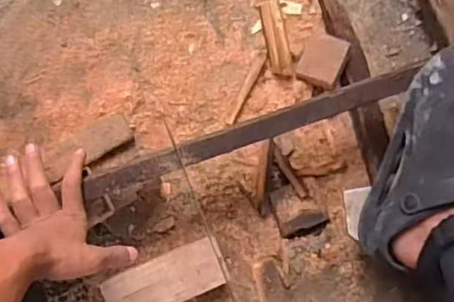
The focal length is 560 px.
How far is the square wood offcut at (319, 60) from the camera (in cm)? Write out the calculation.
Edges: (333, 35), (311, 84)
Actual size ≈ 6.5 cm
Size in pixels = √((333 - 311)² + (84 - 35)²) = 54 px
Distance = focal length × actual size / size in pixels = 560 × 6.5 / 54 = 67.4 cm
